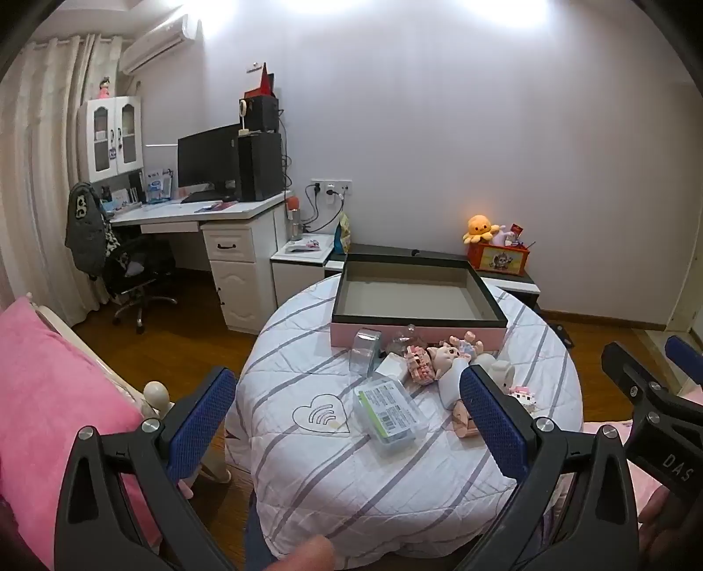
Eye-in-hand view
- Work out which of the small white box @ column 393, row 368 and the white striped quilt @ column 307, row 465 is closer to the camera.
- For the small white box @ column 393, row 368 versus the white striped quilt @ column 307, row 465, closer to the camera is the white striped quilt.
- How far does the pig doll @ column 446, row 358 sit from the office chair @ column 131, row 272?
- Taking depth into account, the office chair @ column 131, row 272 and the pig doll @ column 446, row 358 are 1.82 m apart.
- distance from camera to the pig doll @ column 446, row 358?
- The camera depth at the pig doll @ column 446, row 358 is 0.34 m.
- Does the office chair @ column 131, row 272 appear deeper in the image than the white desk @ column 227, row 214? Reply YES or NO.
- YES
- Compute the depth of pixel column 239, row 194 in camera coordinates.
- The distance from the camera to pixel column 239, row 194 is 1.31 m.
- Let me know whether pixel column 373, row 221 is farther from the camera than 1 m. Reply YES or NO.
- YES
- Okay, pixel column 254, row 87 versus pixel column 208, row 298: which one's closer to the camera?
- Measured from the camera, the closer of pixel column 254, row 87 and pixel column 208, row 298 is pixel column 254, row 87.
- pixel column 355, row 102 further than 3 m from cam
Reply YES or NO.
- NO
